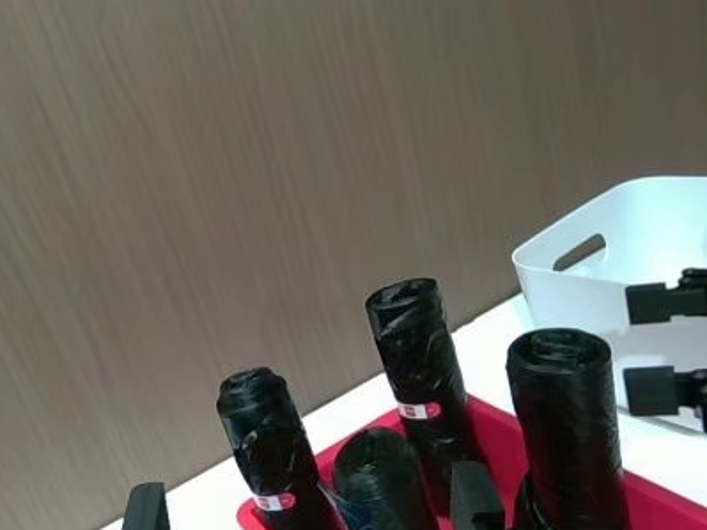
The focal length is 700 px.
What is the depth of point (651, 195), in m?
0.625
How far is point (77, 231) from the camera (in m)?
0.529
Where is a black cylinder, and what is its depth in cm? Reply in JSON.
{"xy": [264, 428], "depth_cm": 38.1}
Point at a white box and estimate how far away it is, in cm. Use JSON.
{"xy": [654, 227], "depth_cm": 63.1}
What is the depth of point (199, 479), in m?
0.608
